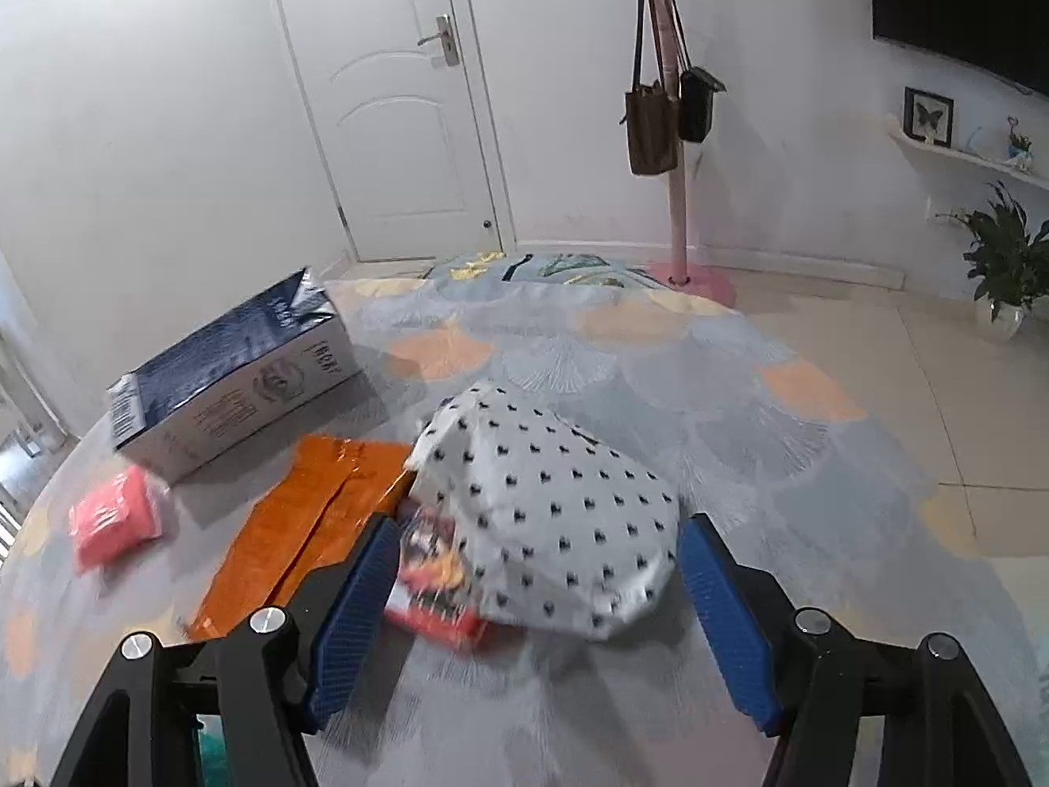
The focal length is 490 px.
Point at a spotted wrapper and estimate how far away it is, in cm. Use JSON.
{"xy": [553, 515], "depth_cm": 14.5}
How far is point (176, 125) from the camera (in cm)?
117.7
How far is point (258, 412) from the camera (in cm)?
21.5
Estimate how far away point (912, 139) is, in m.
1.042
